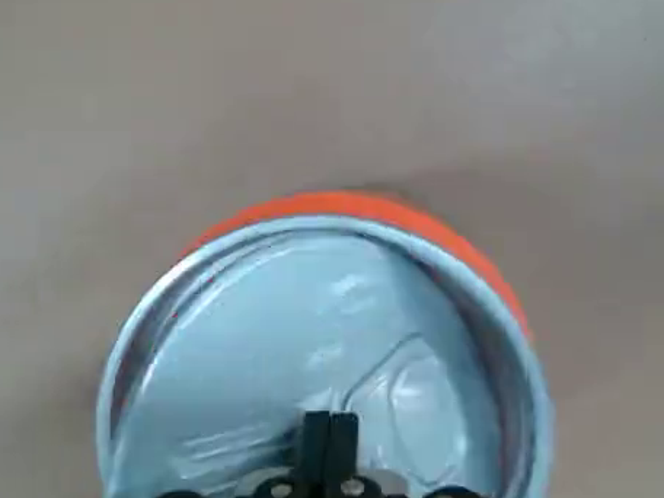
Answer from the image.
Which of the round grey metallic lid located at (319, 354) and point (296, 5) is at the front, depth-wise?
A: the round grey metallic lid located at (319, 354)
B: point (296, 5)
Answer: A
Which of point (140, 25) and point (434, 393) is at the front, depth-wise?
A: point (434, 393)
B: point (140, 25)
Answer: A
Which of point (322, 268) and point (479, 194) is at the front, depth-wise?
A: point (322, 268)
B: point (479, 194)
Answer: A
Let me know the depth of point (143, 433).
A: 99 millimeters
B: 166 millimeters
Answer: B
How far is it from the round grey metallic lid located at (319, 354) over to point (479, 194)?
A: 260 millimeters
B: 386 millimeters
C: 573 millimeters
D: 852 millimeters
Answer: A
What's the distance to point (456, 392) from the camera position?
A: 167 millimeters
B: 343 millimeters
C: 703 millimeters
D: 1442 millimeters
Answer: A
